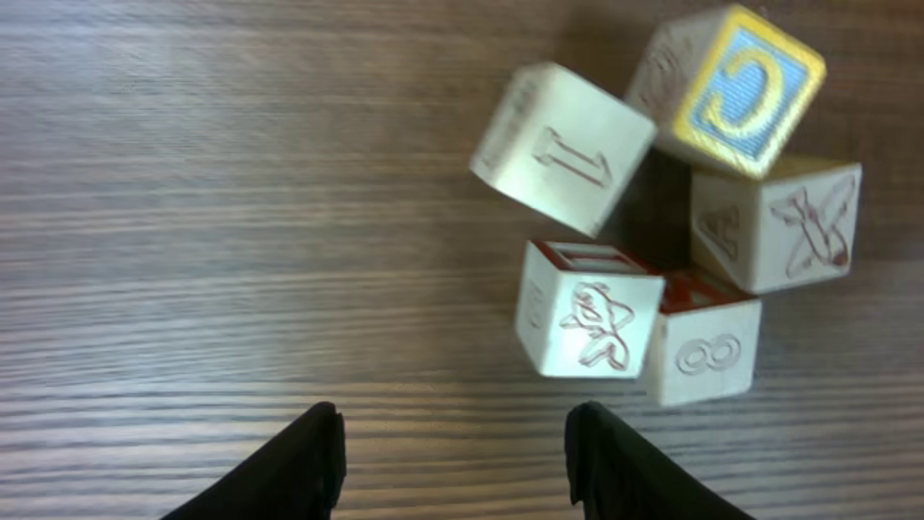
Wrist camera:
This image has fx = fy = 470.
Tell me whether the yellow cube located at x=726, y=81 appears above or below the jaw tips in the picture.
The yellow cube located at x=726, y=81 appears above the jaw tips in the picture.

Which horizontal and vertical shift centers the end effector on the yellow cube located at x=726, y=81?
Move 61 mm to the right and 62 mm up to align with the yellow cube located at x=726, y=81.

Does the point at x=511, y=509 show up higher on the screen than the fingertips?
No.

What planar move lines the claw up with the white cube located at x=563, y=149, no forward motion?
23 mm to the right and 48 mm up.

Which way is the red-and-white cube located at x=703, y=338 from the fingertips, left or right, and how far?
66 mm to the right to line up with the red-and-white cube located at x=703, y=338.

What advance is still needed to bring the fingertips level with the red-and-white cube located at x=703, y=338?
Estimated 35 mm.

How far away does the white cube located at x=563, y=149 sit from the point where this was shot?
Looks like 106 mm.

